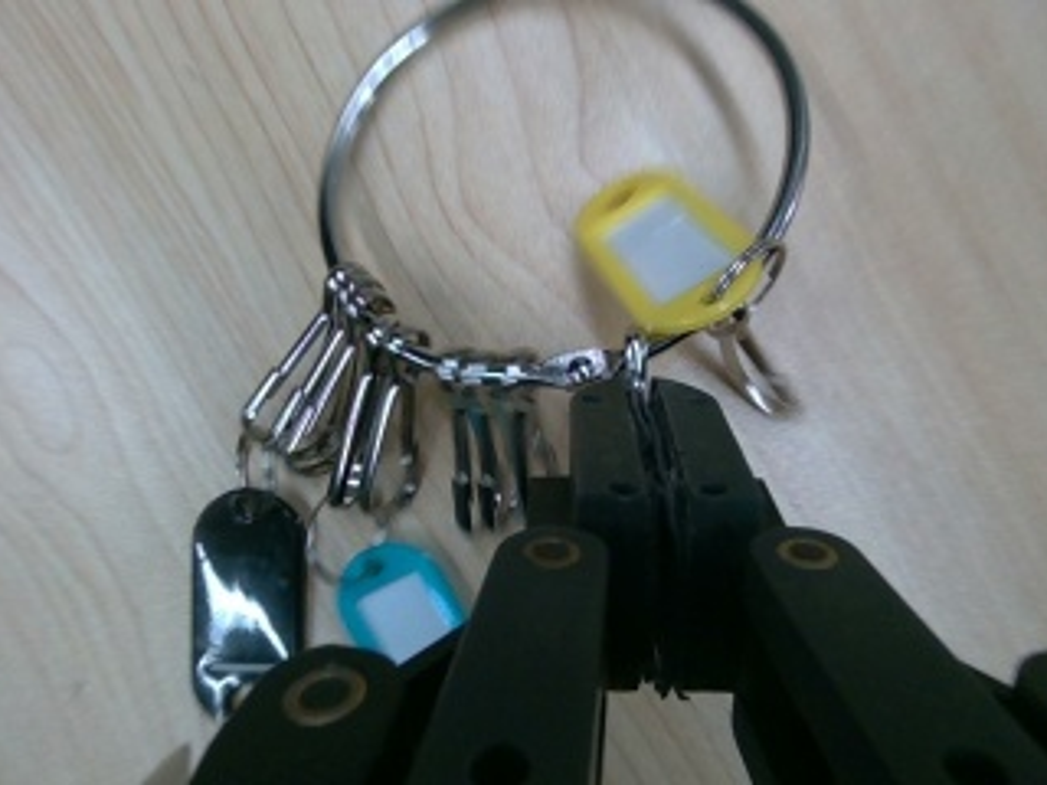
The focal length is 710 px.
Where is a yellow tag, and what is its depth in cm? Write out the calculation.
Position in the image: (662, 240)
Edges: (619, 181), (721, 317)
Size in the image = √((721 − 619)² + (317 − 181)²) = 170 px
True size ≈ 3.3 cm
Depth = focal length × true size / size in the image = 710 × 3.3 / 170 = 13.8 cm
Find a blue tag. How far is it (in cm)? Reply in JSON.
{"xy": [397, 603], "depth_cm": 13.1}
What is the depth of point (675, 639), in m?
0.08
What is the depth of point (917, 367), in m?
0.14
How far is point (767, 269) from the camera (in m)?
0.14
